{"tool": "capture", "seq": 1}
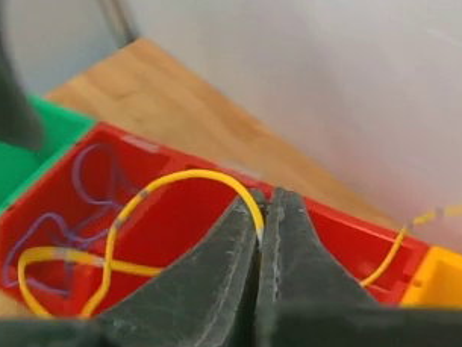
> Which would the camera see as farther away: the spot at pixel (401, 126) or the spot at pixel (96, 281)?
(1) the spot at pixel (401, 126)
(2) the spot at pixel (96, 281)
(2)
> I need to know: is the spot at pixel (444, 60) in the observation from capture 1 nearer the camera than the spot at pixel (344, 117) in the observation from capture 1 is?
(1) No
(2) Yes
(2)
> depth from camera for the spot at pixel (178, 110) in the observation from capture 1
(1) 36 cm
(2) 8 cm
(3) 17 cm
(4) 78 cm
(4)
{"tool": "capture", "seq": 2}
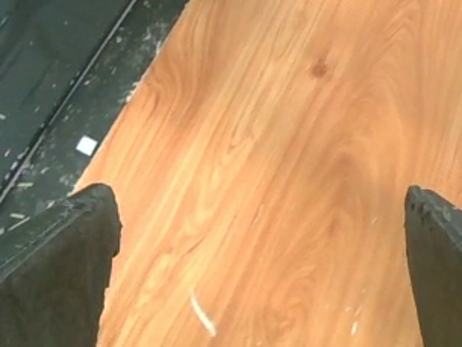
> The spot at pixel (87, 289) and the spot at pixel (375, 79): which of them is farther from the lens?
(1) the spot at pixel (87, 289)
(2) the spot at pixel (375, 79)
(2)
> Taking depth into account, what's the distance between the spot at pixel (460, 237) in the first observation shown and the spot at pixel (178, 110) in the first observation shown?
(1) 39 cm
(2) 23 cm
(1)
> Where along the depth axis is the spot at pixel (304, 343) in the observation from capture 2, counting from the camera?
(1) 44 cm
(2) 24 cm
(1)
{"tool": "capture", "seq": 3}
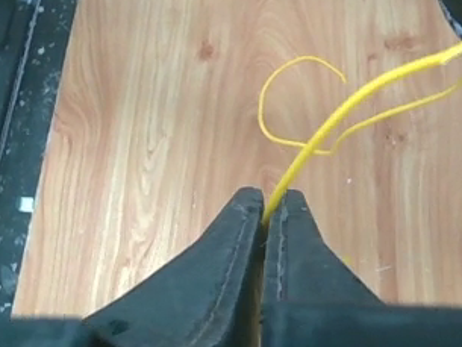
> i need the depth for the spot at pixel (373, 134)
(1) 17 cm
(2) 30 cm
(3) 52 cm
(3)
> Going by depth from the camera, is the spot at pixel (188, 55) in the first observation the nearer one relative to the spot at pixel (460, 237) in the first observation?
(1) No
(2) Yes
(1)
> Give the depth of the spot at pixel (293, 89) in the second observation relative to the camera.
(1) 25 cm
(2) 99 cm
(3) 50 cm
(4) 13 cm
(3)
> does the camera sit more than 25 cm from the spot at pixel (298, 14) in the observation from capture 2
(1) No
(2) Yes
(2)
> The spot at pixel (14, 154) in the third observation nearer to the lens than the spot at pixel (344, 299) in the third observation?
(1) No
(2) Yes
(1)
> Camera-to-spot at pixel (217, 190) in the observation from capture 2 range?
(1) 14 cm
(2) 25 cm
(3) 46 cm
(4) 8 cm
(3)
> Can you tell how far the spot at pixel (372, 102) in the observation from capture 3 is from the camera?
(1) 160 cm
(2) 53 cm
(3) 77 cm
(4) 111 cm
(2)
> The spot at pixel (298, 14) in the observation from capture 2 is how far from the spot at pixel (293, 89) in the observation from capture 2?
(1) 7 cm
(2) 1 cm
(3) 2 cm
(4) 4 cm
(1)
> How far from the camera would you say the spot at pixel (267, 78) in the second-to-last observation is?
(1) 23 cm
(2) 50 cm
(2)
